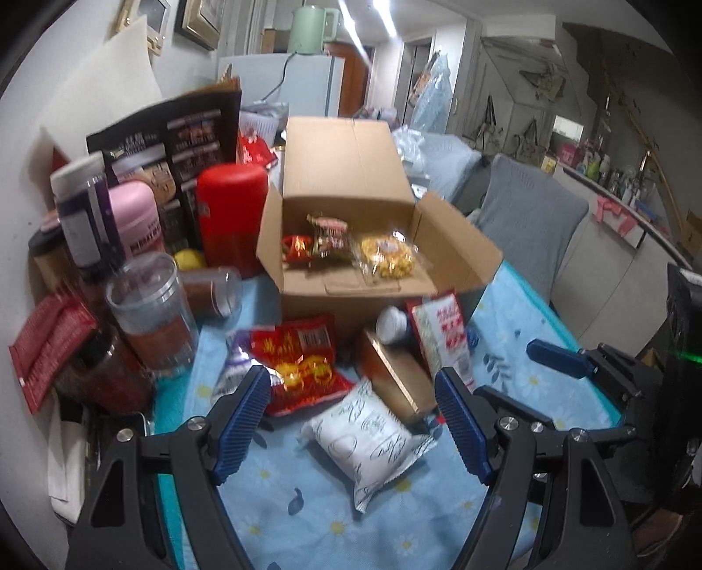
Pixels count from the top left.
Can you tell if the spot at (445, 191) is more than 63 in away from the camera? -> no
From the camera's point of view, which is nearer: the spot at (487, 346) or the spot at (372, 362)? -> the spot at (372, 362)
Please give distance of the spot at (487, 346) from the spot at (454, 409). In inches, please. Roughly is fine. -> 11 in
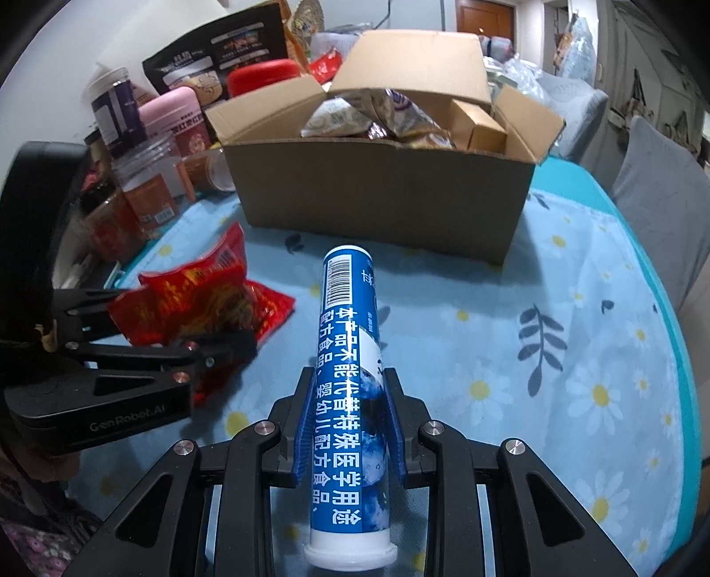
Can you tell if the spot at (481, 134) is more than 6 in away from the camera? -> yes
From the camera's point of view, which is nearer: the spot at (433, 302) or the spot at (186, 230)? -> the spot at (433, 302)
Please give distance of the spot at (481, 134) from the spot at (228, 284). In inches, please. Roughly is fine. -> 10 in
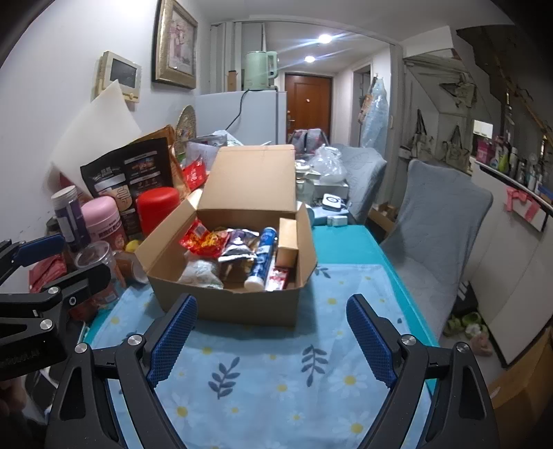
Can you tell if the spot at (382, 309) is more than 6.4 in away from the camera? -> yes
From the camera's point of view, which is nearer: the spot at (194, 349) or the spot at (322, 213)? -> the spot at (194, 349)
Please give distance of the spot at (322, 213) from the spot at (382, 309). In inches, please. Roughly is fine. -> 14 in
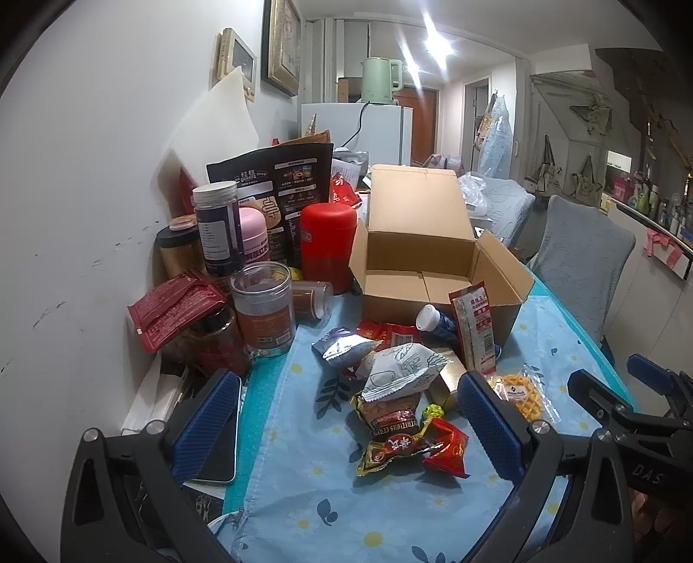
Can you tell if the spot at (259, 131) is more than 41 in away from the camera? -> no
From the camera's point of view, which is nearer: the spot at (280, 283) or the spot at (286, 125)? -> the spot at (280, 283)
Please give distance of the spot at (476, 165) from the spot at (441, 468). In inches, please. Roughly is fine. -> 130 in
